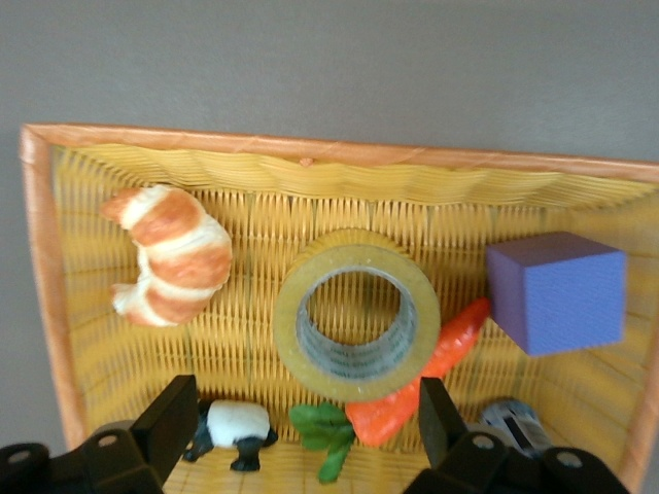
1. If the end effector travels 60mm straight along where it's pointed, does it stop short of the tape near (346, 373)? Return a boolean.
true
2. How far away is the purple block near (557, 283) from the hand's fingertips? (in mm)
It's 171mm.
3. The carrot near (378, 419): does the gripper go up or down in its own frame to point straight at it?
Go down.
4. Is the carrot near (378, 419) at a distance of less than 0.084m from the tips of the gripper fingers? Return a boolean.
false
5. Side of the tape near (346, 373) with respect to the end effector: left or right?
Right for the tape near (346, 373).
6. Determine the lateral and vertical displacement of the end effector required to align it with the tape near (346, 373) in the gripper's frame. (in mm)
It's 20mm right and 34mm down.
